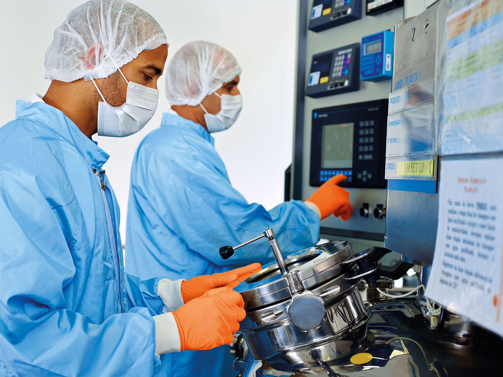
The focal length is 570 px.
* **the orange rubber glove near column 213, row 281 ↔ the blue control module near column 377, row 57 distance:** 85cm
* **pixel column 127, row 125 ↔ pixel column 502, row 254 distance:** 85cm
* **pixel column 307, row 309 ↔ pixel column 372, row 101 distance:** 103cm
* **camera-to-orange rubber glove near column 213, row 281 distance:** 138cm
